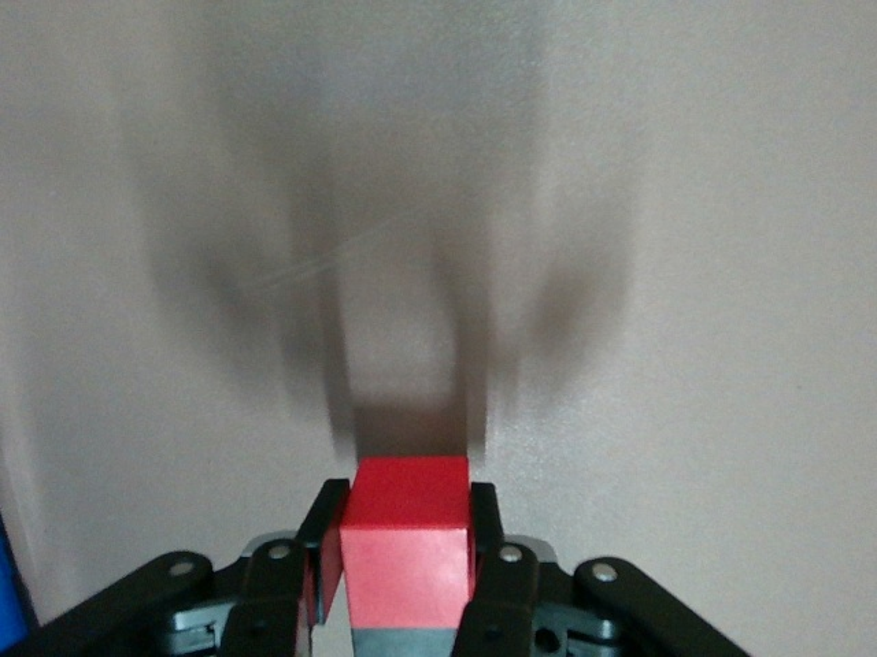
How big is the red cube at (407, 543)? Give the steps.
Physical size ≈ 4.4 cm
Edges: (406, 459), (408, 627)
Apparent size = √((408 - 406)² + (627 - 459)²) = 168 px
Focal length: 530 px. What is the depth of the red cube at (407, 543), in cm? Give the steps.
Depth = focal length · physical size / apparent size = 530 · 4.4 / 168 = 13.9 cm
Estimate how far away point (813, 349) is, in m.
0.155
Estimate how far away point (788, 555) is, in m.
0.177
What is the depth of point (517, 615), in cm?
9.0
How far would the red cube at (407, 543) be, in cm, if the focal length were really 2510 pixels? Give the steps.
Depth = focal length · physical size / apparent size = 2510 · 4.4 / 168 = 65.7 cm
